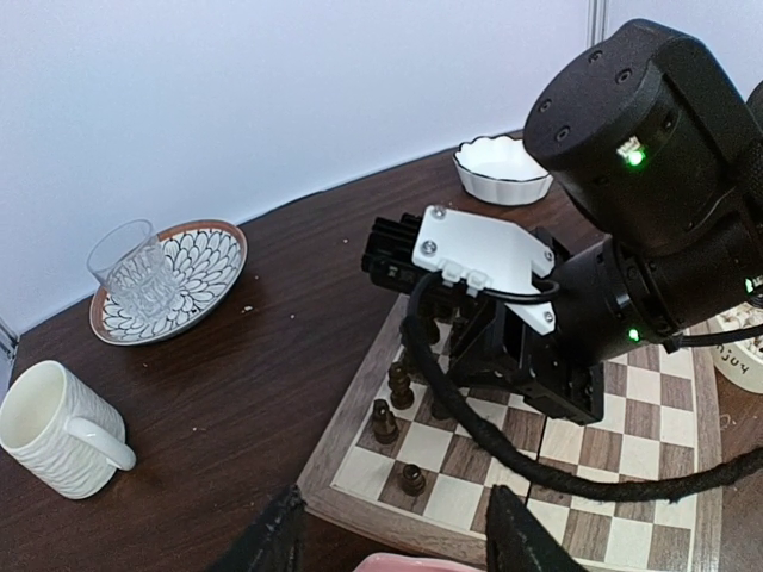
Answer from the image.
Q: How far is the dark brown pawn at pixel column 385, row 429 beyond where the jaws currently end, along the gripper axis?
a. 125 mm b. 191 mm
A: a. 125 mm
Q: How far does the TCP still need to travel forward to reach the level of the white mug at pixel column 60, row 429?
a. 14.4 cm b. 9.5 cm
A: b. 9.5 cm
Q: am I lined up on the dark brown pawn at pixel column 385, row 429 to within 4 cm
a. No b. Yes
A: a. No
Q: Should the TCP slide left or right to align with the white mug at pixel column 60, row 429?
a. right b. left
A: b. left
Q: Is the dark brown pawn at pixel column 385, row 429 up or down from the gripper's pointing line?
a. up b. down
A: b. down
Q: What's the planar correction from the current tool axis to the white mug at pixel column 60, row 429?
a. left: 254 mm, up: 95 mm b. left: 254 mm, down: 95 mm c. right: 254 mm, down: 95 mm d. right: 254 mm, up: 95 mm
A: b. left: 254 mm, down: 95 mm
